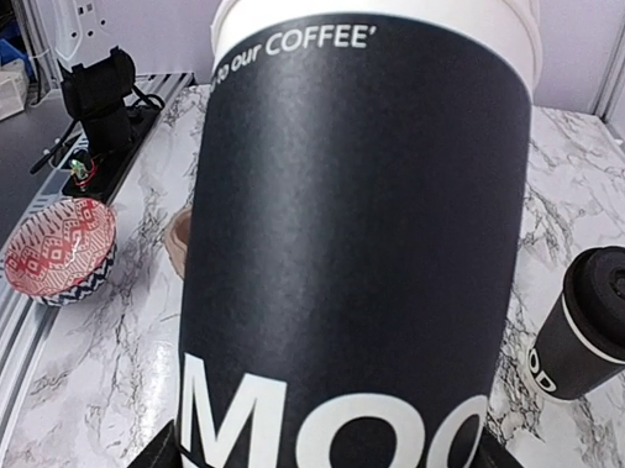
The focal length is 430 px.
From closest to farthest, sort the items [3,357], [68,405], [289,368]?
1. [289,368]
2. [68,405]
3. [3,357]

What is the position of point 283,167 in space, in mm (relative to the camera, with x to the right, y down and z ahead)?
(-4, -10, 64)

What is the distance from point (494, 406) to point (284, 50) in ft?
1.05

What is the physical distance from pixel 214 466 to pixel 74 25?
438 mm

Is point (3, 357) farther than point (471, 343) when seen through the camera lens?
Yes

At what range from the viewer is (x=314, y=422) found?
5.8 centimetres

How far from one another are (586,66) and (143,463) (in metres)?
0.80

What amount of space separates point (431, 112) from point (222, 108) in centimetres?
3.7

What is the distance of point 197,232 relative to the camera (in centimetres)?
7.5

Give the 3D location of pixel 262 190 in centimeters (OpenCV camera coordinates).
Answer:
(-0.8, -0.7, 6.5)

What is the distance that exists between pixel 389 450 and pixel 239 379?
26 millimetres

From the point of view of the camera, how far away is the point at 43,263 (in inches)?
14.48

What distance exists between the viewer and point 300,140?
63 mm

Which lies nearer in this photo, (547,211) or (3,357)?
(3,357)

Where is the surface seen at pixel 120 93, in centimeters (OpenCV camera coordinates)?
(-22.7, -16.5, 44.9)

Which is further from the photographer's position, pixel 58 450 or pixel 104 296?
pixel 104 296

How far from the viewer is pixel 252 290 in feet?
0.21

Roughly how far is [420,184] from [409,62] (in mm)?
20

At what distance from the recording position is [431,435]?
2.38 inches

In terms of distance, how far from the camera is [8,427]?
0.27 meters

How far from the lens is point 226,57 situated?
7.8 centimetres

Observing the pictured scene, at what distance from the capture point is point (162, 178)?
48.2cm

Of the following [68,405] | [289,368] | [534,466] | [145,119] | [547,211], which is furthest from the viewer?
[145,119]
